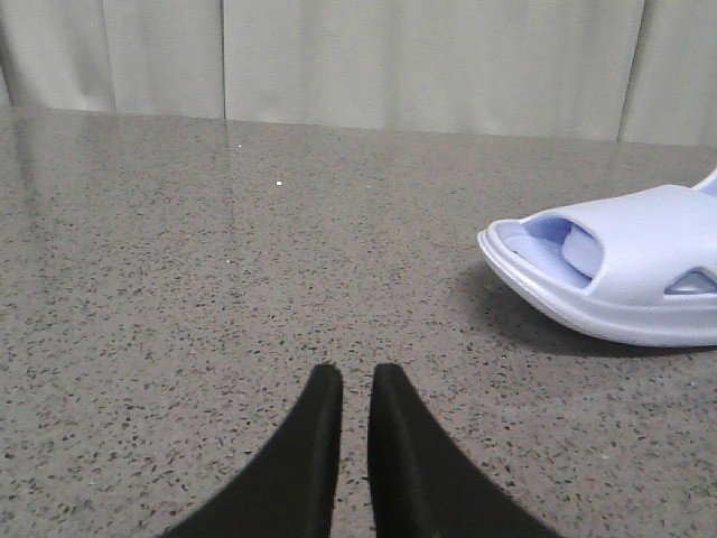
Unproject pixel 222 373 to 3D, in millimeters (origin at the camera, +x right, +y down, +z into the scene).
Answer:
(-58, 53, 233)

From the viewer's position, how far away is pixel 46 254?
0.317 meters

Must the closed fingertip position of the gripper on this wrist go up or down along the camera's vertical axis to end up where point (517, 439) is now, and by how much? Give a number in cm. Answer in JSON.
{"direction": "down", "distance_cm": 4.0}

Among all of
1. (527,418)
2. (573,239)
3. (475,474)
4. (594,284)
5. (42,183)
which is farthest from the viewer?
(42,183)

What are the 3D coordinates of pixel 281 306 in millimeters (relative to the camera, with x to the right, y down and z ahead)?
(-39, 30, 281)

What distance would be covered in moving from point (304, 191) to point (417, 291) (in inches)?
6.39

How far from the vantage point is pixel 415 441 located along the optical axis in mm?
84

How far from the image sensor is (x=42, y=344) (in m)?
0.244

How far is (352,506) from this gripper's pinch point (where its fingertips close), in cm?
8.2

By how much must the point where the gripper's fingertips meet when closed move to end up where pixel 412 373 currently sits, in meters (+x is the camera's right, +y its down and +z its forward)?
(0.024, 0.022, 0.123)

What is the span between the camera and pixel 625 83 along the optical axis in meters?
0.587

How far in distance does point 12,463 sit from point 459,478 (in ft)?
0.582

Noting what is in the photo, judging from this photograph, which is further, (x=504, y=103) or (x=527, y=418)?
(x=504, y=103)

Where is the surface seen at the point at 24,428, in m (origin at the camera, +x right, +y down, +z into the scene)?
(-0.121, 0.066, 0.201)

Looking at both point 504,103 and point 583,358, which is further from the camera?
point 504,103

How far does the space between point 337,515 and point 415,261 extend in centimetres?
17.9

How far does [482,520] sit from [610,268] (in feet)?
0.662

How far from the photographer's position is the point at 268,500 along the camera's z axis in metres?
0.067

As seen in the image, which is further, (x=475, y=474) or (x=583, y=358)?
(x=583, y=358)

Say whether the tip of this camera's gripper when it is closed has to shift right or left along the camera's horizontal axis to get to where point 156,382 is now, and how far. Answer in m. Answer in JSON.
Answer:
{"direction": "left", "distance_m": 0.082}

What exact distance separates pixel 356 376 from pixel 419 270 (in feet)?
0.339

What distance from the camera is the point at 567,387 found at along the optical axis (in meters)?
0.237

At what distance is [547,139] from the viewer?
0.608 metres

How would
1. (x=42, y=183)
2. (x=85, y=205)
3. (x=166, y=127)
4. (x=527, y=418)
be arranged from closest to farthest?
1. (x=527, y=418)
2. (x=85, y=205)
3. (x=42, y=183)
4. (x=166, y=127)

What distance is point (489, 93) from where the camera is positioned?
0.598m

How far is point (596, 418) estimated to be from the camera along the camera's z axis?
0.222 meters

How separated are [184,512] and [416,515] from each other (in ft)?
0.442
